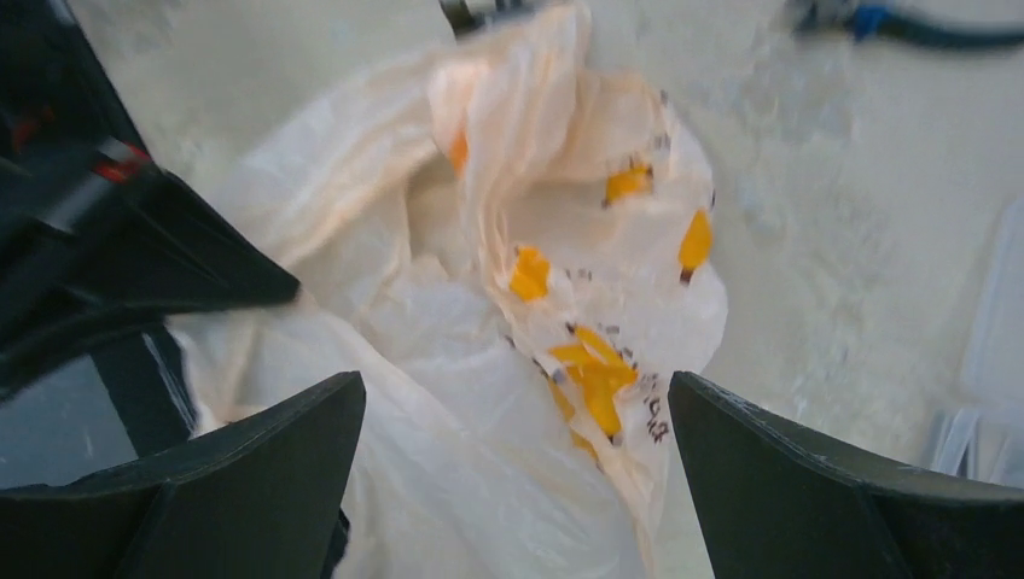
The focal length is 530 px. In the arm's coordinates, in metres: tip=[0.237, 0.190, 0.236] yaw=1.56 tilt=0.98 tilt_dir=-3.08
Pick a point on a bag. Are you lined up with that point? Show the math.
Bag: pixel (478, 198)
Spot straight below the gripper: (554, 384)
Error right in the picture ≈ -0.032 m
Error up in the picture ≈ 0.095 m
Picture right, in the arm's axes = (cos(yaw), sin(yaw)) = (cos(1.56), sin(1.56)) = (0.011, 1.000)
Picture up, in the arm's axes = (-sin(yaw), cos(yaw)) = (-1.000, 0.011)
Move = error right × picture right + error up × picture up = -0.032 × (0.011, 1.000) + 0.095 × (-1.000, 0.011) = (-0.095, -0.031) m
Goal = tip + move = (0.237, 0.190) + (-0.095, -0.031) = (0.142, 0.159) m
Length of the move = √((-0.095)² + (-0.031)²) = 0.100 m
Lined up (within 0.02 m)? 0.100 ≥ 0.02, so no
